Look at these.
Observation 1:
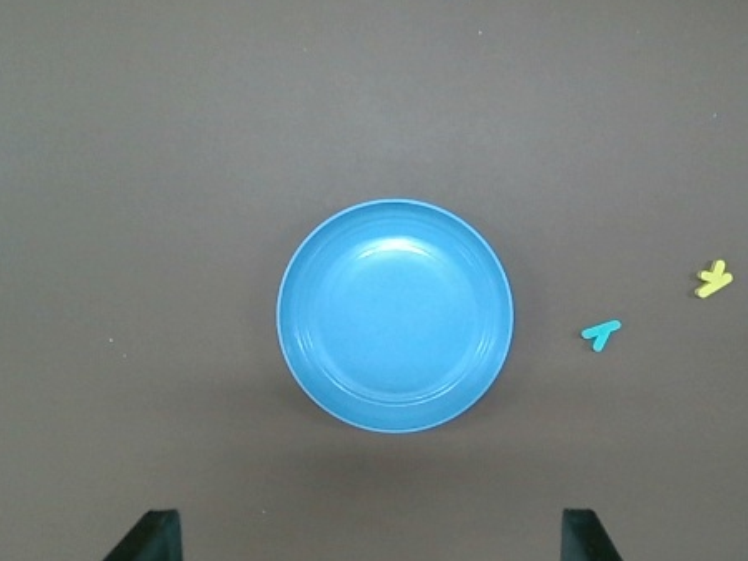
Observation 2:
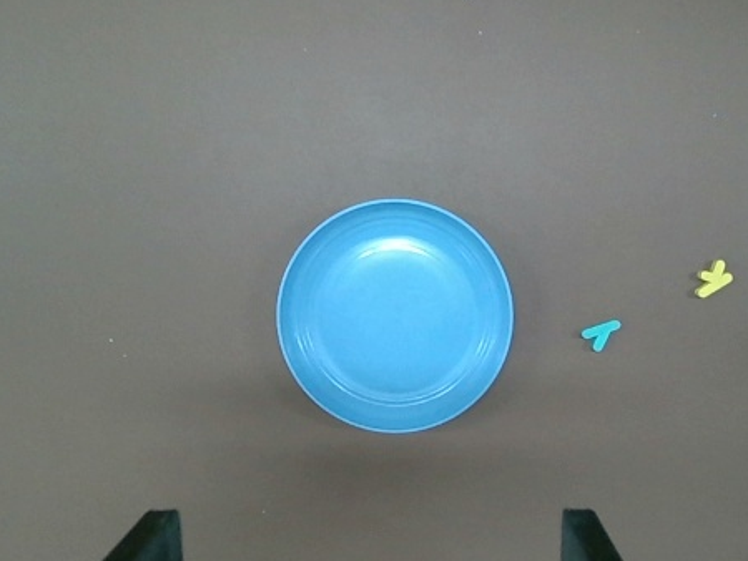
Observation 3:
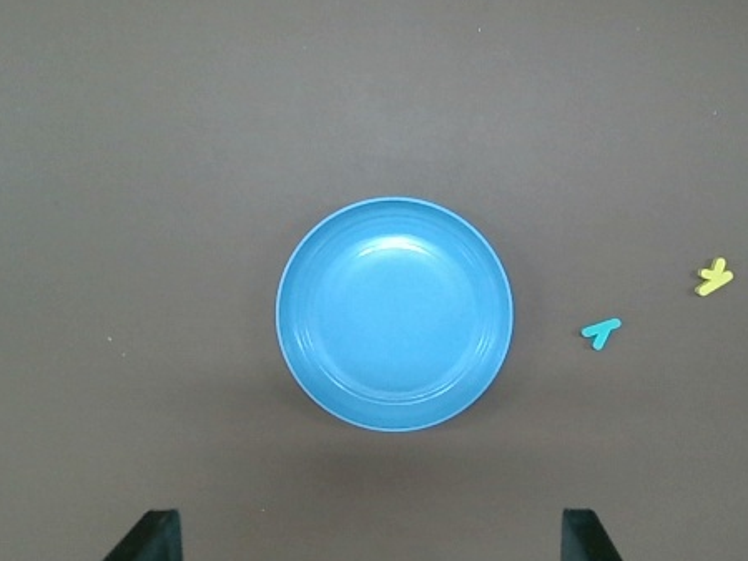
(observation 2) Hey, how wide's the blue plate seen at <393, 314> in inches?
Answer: 7.8 inches
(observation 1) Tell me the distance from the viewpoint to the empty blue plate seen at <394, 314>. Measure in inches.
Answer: 22.0 inches
